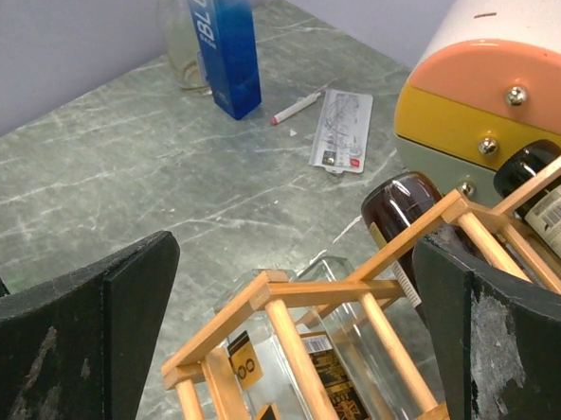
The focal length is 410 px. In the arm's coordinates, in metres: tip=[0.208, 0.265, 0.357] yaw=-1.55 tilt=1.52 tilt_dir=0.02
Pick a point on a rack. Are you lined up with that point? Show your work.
Rack: at (198, 363)
Going straight down, the gripper lands at: (297, 342)
Offset right in the image ≈ -0.074 m
Offset up in the image ≈ 0.008 m (measured in the arm's xy plane; from this camera angle, the point appears below the landing spot)
Image right, in the arm's axes = (cos(yaw), sin(yaw)) = (cos(-1.55), sin(-1.55)) = (0.021, -1.000)
Image up, in the arm's axes = (-sin(yaw), cos(yaw)) = (1.000, 0.021)
Move = offset right × image right + offset up × image up = -0.074 × (0.021, -1.000) + 0.008 × (1.000, 0.021) = (0.006, 0.074) m
Target = tip + move = (0.208, 0.265) + (0.006, 0.074) = (0.214, 0.339) m
Length of the move = √(0.006² + 0.074²) = 0.074 m
Lined up (within 0.02 m)? 0.074 ≥ 0.02, so no
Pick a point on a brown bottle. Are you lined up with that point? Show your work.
Brown bottle: at (405, 197)
Going straight down, the gripper lands at: (297, 342)
Offset right in the image ≈ 0.092 m
Offset up in the image ≈ 0.140 m
Image right, in the arm's axes = (cos(yaw), sin(yaw)) = (cos(-1.55), sin(-1.55)) = (0.021, -1.000)
Image up, in the arm's axes = (-sin(yaw), cos(yaw)) = (1.000, 0.021)
Move = offset right × image right + offset up × image up = 0.092 × (0.021, -1.000) + 0.140 × (1.000, 0.021) = (0.142, -0.089) m
Target = tip + move = (0.208, 0.265) + (0.142, -0.089) = (0.350, 0.176) m
Length of the move = √(0.142² + (-0.089)²) = 0.168 m
Lined up (within 0.02 m)? 0.168 ≥ 0.02, so no
